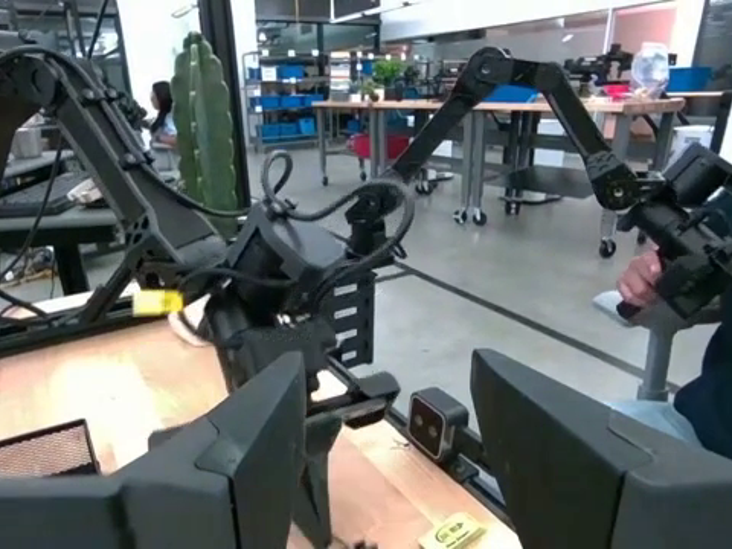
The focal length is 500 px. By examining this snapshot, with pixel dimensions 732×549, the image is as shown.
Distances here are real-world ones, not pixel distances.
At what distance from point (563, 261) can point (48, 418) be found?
3.372 meters

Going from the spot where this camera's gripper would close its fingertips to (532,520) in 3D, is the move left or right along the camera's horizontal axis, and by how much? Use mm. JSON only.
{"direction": "right", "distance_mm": 23}

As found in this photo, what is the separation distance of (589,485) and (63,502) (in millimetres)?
61

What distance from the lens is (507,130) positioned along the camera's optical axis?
4.290m

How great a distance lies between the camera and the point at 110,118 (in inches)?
15.58

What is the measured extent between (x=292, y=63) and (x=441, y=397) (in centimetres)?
568.5

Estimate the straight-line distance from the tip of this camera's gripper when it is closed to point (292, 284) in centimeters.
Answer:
25.0

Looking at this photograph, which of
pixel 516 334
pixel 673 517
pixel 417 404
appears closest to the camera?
pixel 673 517

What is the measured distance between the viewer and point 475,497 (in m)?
0.385

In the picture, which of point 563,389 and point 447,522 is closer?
point 563,389

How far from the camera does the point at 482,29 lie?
207.41 inches

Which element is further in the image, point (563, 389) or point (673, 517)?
point (563, 389)

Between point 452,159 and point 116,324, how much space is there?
4755mm

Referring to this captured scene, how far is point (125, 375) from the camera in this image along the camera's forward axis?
21.51 inches

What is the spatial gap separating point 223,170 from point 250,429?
1.840 feet

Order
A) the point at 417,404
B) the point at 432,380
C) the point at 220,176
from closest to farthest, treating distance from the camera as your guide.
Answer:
the point at 417,404 → the point at 220,176 → the point at 432,380

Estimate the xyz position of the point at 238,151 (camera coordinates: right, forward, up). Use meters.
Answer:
(-0.174, 0.666, 0.168)

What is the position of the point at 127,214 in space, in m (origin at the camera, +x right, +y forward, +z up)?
(-0.196, 0.393, 0.049)

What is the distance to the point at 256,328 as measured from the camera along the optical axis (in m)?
0.359

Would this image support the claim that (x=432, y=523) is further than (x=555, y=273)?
No

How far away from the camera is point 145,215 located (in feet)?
1.263

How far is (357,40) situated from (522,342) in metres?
4.329

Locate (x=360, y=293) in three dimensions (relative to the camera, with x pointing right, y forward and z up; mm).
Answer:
(-11, 855, -33)

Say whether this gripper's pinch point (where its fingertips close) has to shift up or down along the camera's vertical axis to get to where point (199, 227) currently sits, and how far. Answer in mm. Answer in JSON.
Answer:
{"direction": "up", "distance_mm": 60}

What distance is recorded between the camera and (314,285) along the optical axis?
13.97 inches

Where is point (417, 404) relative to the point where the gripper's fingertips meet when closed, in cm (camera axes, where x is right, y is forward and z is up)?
(3.9, 31.5, -9.1)

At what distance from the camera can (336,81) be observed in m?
5.355
